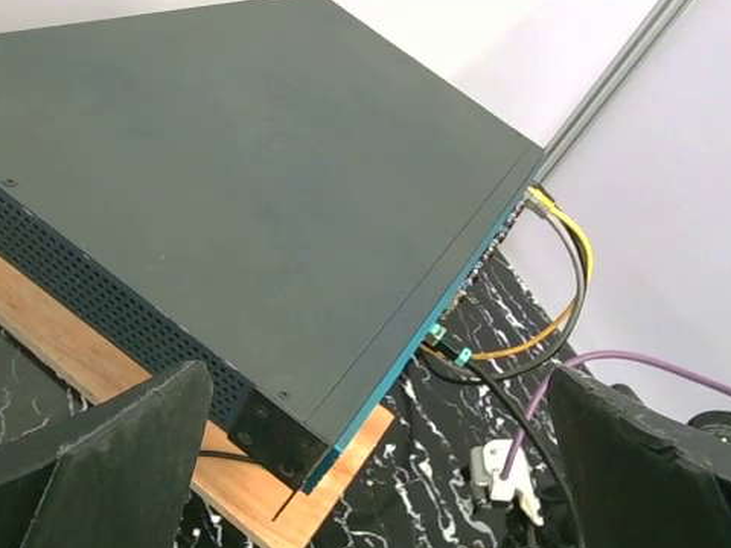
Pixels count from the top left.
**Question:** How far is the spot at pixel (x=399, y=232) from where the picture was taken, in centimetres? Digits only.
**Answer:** 37.6

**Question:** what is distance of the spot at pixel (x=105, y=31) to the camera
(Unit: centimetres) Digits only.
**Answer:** 38.8

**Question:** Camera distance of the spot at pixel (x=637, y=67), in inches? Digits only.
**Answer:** 38.4

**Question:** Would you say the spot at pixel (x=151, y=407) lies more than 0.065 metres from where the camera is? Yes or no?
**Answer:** Yes

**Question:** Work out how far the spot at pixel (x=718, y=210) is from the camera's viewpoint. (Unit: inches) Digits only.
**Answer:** 34.6

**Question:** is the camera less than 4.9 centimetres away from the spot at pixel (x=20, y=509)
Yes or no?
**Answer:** No

